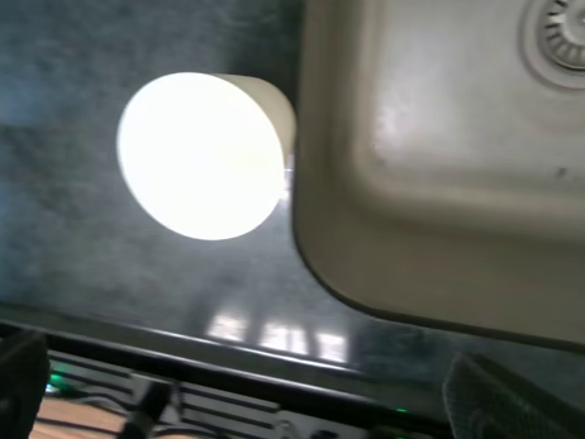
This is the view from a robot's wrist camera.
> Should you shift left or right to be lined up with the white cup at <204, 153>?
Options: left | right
left
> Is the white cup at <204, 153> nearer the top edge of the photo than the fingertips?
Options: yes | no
yes
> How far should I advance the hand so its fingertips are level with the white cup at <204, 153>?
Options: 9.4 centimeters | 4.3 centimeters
9.4 centimeters
